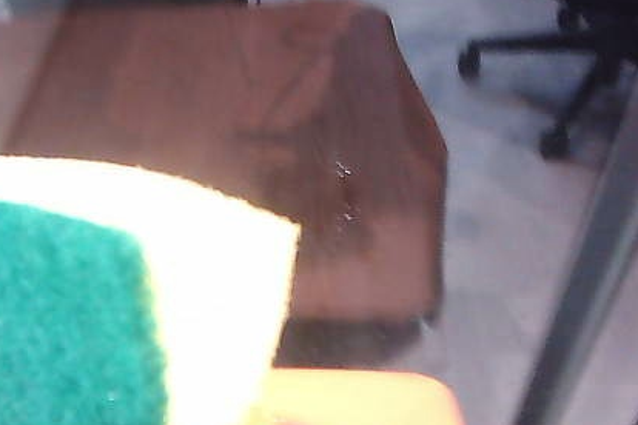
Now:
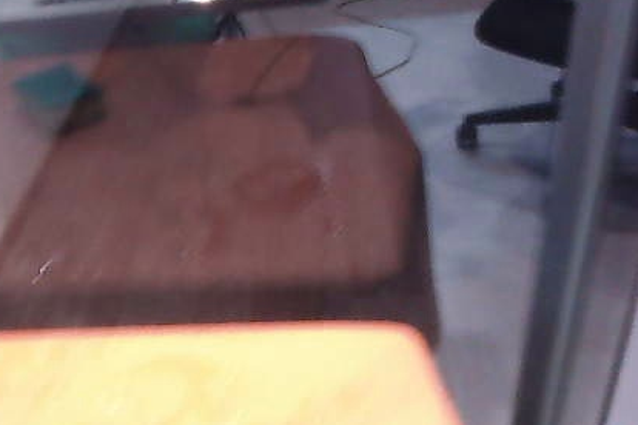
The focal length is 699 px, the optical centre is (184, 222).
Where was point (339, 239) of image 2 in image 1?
[372, 265]
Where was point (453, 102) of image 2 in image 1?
[456, 21]
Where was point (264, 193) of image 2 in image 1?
[296, 204]
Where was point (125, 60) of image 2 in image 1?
[143, 21]
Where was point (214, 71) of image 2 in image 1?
[238, 43]
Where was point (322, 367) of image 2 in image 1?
[361, 416]
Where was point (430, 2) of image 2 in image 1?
out of view
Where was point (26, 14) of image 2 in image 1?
out of view
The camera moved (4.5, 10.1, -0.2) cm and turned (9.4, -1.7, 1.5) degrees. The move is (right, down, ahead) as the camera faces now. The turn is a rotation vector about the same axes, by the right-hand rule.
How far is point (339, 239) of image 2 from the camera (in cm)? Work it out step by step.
Same point in image 1: (372, 265)
Lens distortion: small
Without the rotation = (372, 265) rotated by (-9.4, 1.7, -1.5) degrees = (402, 378)
Disparity in y = 378 - 239 = 139 px
Pixels from centre = 378 - 222 = 156 px
Depth = (focal length * move down - pixels from centre * move ahead) / disparity = (699 * 10.1 - 156 * (-0.2)) / 139 = (7059.9 - (-31.2)) / 139 = 7091.1 / 139 = 51.0 cm
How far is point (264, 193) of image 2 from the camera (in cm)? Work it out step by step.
Same point in image 1: (296, 204)
Lens distortion: small
Without the rotation = (296, 204) rotated by (-9.4, 1.7, -1.5) degrees = (320, 316)
Disparity in y = 316 - 193 = 123 px
Pixels from centre = 316 - 222 = 94 px
Depth = (focal length * move down - pixels from centre * move ahead) / disparity = (699 * 10.1 - 94 * (-0.2)) / 123 = (7059.9 - (-18.8)) / 123 = 7078.7 / 123 = 57.6 cm
